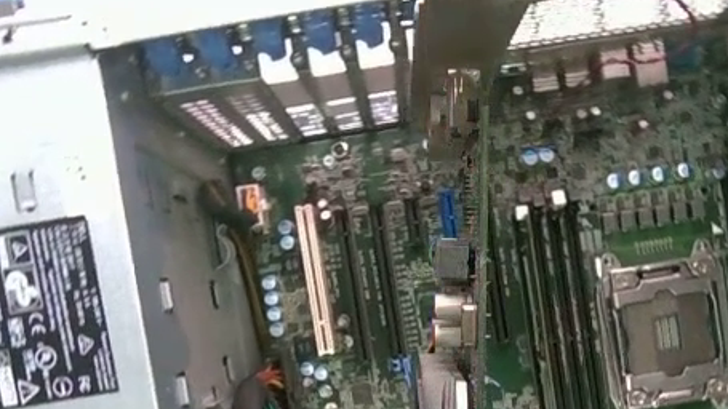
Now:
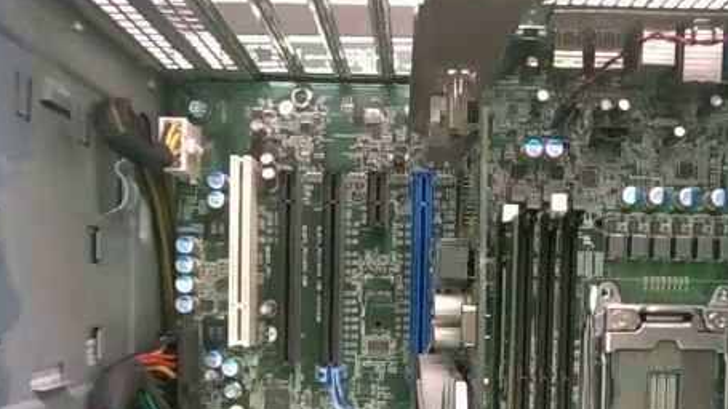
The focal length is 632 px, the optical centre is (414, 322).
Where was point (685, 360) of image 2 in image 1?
[680, 303]
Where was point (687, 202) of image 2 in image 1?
[659, 178]
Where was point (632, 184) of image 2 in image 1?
[613, 171]
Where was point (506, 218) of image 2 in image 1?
[519, 216]
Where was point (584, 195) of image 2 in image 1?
[577, 187]
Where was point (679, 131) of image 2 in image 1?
[643, 123]
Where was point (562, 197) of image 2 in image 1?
[560, 192]
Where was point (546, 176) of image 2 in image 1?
[544, 177]
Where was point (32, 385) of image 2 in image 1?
[203, 403]
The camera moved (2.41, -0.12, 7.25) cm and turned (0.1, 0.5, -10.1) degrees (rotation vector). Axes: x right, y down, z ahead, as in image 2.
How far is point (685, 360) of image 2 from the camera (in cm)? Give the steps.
Match in image 1: (680, 303)
Lens distortion: small
With the camera's turn undone = (680, 303) rotated by (-0.1, -0.5, 10.1) degrees = (673, 350)
Parallax in x = 673 − 685 = -12 px
Pixels from centre = 673 − 414 = 259 px
Depth = (focal length × move right − pixels from centre × move ahead) ÷ parallax = (632 × 2.41 − 259 × 7.25) ÷ (-12) = (1523.12 − 1877.75) ÷ (-12) = -354.63 ÷ (-12) = 29.6 cm
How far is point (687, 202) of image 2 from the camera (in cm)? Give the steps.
Match in image 1: (659, 178)
Lens distortion: small
With the camera's turn undone = (659, 178) rotated by (-0.1, -0.5, 10.1) degrees = (674, 224)
Parallax in y = 224 − 202 = 22 px
Pixels from centre = 224 − 322 = -98 px
Depth = (focal length × move down − pixels from centre × move ahead) ÷ parallax = (632 × (-0.12) − (-98) × 7.25) ÷ 22 = (-75.84 − (-710.5)) ÷ 22 = 634.66 ÷ 22 = 28.8 cm
